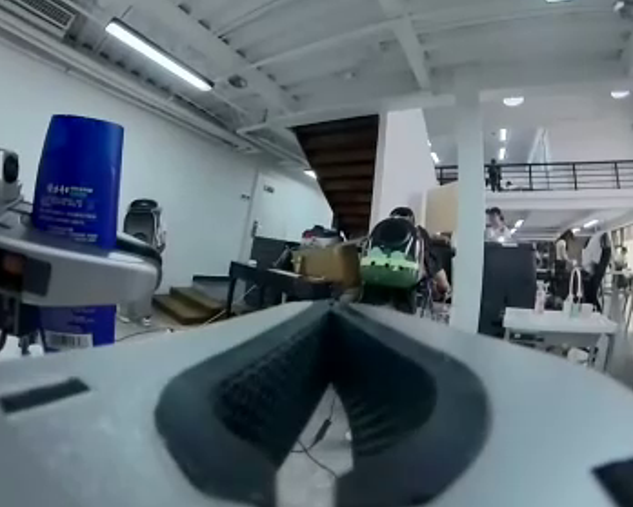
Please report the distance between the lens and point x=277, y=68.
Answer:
2.39 metres.
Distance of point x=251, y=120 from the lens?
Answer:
3.45 metres.
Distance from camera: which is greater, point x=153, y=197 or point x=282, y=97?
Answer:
Point x=153, y=197.
